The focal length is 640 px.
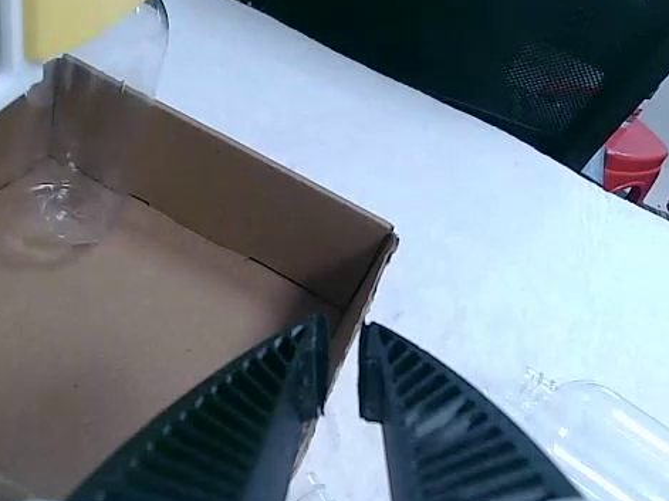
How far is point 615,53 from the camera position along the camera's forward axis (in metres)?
0.512

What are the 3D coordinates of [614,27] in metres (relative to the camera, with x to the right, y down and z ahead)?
(0.221, -0.176, 0.501)

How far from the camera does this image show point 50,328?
0.234 m

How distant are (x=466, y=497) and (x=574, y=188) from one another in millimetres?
387

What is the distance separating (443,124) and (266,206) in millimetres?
214

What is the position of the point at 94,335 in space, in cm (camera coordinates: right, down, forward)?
(-8.7, 3.1, 23.8)

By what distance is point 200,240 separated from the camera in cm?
28.4

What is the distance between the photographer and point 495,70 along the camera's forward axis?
55.4 centimetres

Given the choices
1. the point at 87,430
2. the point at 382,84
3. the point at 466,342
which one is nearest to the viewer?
the point at 87,430

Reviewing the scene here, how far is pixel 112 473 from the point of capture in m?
0.086

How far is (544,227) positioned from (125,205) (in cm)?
24.2

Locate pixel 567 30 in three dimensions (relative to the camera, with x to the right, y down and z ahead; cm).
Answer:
(18.9, -17.8, 51.4)

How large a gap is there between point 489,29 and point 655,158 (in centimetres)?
57.0

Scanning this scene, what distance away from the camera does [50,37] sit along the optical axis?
15.8 cm

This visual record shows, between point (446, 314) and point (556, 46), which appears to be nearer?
point (446, 314)

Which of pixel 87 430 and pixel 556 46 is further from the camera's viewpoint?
pixel 556 46

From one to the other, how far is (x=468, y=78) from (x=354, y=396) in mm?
392

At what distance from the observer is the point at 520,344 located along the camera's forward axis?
0.308m

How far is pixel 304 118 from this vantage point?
0.386m

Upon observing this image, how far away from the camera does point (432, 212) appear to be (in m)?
0.361

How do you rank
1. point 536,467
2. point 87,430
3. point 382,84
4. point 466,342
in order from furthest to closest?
point 382,84, point 466,342, point 87,430, point 536,467

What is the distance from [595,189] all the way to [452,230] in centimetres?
14.7
